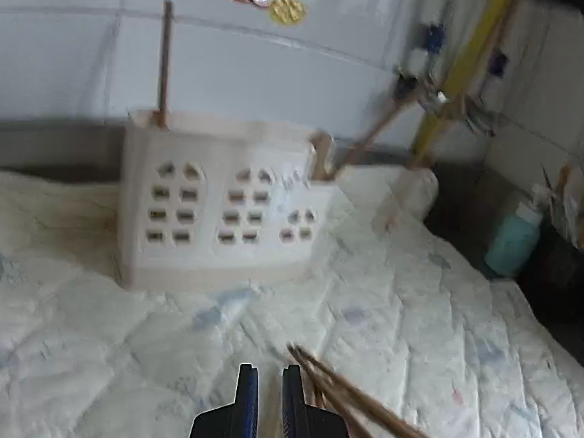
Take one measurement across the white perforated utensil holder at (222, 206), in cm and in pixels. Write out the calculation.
True size ≈ 15.4 cm
Opposite edges: (221, 289), (232, 119)
Size in pixels = √((232 - 221)² + (289 - 119)²) = 170 px
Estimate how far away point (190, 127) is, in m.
0.332
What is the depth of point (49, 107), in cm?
33.2
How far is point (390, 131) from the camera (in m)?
0.551
